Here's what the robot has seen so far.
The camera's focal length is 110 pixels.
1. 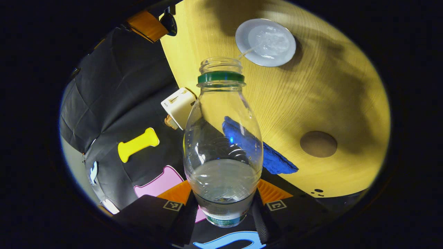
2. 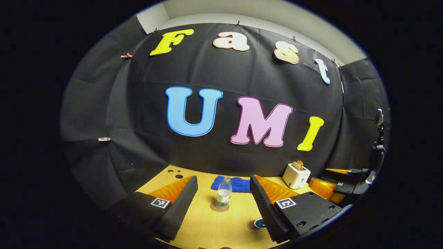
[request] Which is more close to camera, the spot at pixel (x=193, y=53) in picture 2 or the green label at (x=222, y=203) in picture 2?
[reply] the green label at (x=222, y=203) in picture 2
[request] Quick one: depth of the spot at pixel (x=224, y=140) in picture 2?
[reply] 68.3 centimetres
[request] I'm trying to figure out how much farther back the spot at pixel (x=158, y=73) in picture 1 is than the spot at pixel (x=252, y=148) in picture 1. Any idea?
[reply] 47.8 centimetres
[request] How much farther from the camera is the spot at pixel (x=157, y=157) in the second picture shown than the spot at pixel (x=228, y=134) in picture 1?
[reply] 63.5 centimetres
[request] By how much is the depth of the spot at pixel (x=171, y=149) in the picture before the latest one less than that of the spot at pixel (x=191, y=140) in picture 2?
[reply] 13.6 centimetres
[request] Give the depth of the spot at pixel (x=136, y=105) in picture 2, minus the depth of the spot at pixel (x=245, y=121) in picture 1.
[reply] 55.8 centimetres
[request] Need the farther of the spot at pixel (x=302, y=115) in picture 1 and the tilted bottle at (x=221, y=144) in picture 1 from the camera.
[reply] the spot at pixel (x=302, y=115) in picture 1
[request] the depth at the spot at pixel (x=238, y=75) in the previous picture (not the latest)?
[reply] 7.4 centimetres
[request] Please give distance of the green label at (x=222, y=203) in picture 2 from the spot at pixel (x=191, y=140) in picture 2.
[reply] 46.6 centimetres
